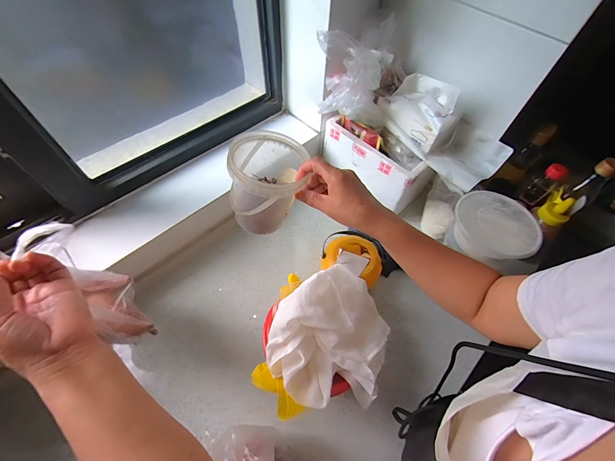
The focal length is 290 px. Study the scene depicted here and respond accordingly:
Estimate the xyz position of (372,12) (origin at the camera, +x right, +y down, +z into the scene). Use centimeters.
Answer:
(13.1, -43.9, 57.8)

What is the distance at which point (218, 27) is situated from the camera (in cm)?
88.3

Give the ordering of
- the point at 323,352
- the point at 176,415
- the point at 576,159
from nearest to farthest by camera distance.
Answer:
the point at 323,352 < the point at 176,415 < the point at 576,159

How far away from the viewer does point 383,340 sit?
1.656ft

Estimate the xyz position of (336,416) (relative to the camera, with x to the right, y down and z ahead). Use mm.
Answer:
(51, 332, 524)

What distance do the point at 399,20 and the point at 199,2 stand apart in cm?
74.1

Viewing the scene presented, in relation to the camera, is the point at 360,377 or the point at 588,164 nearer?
the point at 360,377

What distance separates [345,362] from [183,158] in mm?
559

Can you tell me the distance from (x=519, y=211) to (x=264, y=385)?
0.534 m

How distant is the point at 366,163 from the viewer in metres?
0.695

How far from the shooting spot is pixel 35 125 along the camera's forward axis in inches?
18.23

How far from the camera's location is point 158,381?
0.551 meters

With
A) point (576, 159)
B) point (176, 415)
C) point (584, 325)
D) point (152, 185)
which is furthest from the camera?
point (576, 159)

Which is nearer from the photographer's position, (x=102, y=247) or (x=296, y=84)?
(x=102, y=247)

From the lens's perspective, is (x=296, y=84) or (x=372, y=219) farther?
(x=296, y=84)

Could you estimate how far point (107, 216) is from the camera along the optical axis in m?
0.611

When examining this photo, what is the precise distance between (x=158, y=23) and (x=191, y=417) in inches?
47.73

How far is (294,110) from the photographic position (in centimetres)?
80.2

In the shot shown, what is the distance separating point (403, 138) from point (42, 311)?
0.658m

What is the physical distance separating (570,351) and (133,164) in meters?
0.751

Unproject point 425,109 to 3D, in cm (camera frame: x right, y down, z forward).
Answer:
(24.4, -25.1, 59.6)

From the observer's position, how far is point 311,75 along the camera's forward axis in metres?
0.696

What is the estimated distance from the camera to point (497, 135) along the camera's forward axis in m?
0.818
